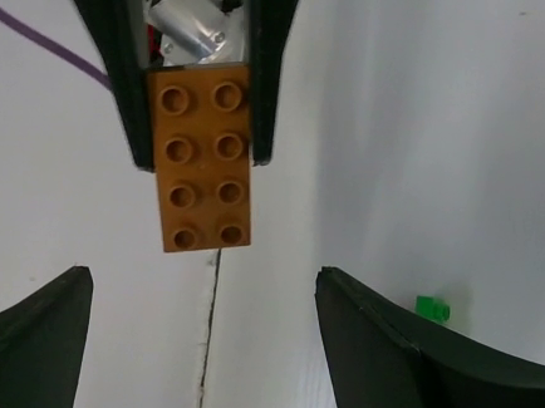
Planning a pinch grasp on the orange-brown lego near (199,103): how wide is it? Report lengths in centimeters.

3.0 cm

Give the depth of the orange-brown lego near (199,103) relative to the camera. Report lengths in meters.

0.153 m

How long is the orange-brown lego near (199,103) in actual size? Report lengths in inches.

2.4 in

